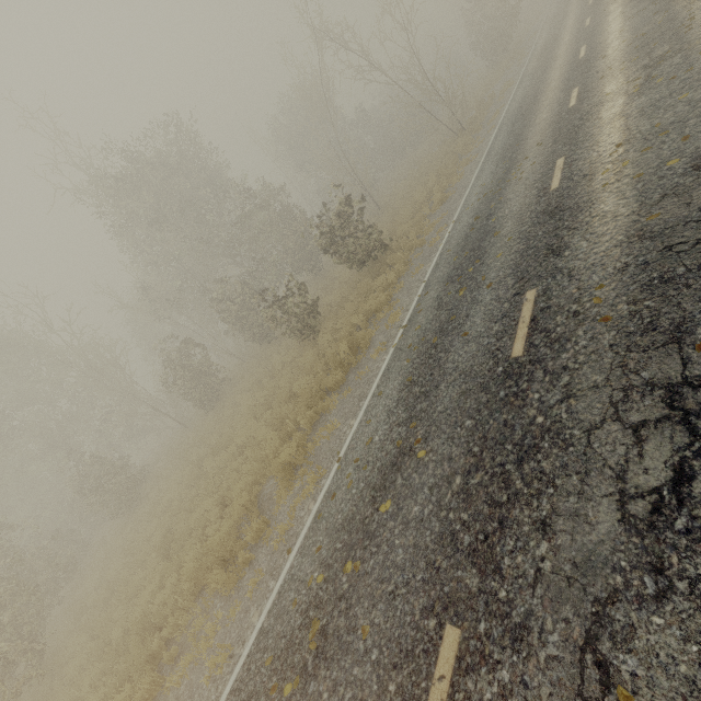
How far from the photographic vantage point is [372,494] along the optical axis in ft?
18.4

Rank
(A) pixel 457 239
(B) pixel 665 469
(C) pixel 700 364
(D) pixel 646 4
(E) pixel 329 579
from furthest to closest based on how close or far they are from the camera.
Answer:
(D) pixel 646 4
(A) pixel 457 239
(E) pixel 329 579
(C) pixel 700 364
(B) pixel 665 469

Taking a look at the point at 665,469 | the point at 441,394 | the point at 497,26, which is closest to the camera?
the point at 665,469

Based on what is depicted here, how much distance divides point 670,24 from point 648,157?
22.6 ft

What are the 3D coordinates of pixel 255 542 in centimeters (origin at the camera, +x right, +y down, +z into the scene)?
(-208, 422, 770)

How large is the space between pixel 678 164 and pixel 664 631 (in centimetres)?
640

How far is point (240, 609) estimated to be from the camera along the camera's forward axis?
6.59 m

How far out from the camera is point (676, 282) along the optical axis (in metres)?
4.13

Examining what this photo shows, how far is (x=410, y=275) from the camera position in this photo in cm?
1201

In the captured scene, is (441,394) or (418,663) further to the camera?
(441,394)

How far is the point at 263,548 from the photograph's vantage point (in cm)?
742

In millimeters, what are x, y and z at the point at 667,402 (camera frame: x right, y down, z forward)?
(3030, 497, 3350)

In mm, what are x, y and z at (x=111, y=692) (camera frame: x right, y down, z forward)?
(-5201, 7439, 7617)

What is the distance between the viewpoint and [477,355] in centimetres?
593

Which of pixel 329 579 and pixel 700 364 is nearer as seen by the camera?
pixel 700 364

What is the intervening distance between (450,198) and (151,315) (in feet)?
64.2

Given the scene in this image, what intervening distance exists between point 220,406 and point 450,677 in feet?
62.0

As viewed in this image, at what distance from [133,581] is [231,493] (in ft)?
17.6

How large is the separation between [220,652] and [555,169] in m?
12.1

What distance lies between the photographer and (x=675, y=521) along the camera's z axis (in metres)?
2.75

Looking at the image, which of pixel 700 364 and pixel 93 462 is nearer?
pixel 700 364

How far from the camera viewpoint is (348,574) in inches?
191

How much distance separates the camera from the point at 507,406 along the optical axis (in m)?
4.70
